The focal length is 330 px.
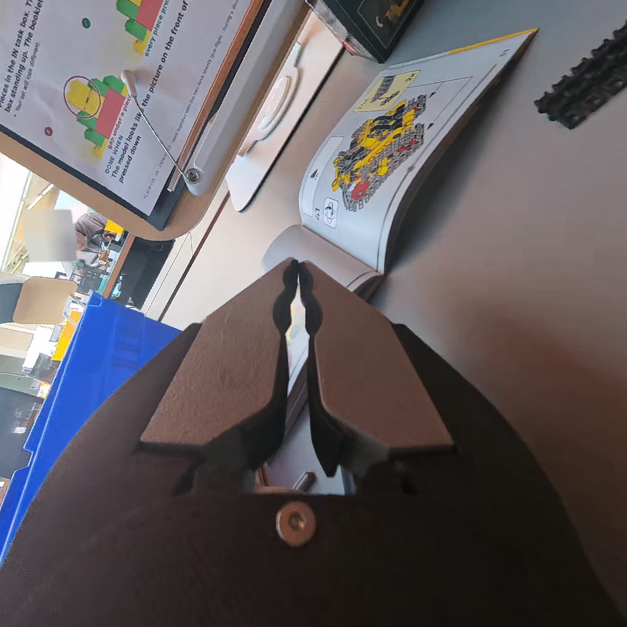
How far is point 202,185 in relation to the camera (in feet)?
0.83

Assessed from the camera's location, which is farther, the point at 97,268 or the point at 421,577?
the point at 97,268

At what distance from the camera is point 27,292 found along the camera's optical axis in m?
1.68

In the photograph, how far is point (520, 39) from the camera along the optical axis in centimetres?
13.5

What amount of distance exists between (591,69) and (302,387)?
16.9cm

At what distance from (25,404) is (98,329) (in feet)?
4.30

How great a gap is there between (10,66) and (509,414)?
0.40 metres

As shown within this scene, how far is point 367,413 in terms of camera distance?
2.85 inches

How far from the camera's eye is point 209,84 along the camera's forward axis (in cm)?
23.8

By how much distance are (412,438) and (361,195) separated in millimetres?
131

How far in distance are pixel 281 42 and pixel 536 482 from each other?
0.28 meters

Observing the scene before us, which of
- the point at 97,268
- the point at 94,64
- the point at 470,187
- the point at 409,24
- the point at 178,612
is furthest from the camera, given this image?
the point at 97,268

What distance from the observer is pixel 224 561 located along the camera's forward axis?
0.156 ft

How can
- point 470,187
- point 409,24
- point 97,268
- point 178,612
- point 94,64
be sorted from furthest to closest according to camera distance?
point 97,268 → point 94,64 → point 409,24 → point 470,187 → point 178,612

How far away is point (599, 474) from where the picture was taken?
0.09 m

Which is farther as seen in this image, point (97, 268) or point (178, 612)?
point (97, 268)

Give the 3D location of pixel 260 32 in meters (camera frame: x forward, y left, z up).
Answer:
(0.211, 0.036, 0.192)

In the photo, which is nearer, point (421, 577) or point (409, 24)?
point (421, 577)

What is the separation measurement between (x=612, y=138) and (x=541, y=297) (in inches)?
2.11

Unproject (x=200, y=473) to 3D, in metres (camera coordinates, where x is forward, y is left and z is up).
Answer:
(0.060, 0.020, -0.028)

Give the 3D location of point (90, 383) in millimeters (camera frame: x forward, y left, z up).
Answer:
(223, 154, -47)

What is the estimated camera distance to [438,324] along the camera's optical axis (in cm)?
13.1

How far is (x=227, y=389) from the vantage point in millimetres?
76
